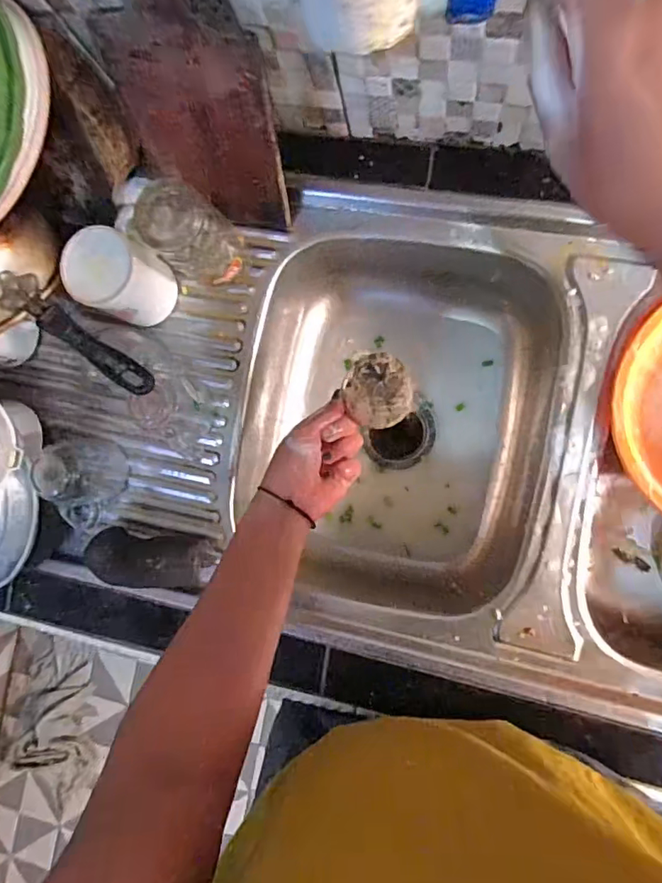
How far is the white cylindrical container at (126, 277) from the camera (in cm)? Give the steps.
Endpoints: (65, 245), (172, 312)
Actual span ≈ 13.6 cm
Apparent span = √((172 − 65)² + (312 − 245)²) = 126 px
Focal length ≈ 530 px
Distance = focal length × actual span / apparent span = 530 × 13.6 / 126 = 57.2 cm
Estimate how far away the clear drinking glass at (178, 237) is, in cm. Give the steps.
Endpoints: (139, 194), (241, 271)
Actual span ≈ 13.0 cm
Apparent span = √((241 − 139)² + (271 − 194)²) = 128 px
Distance = focal length × actual span / apparent span = 530 × 13.0 / 128 = 53.8 cm
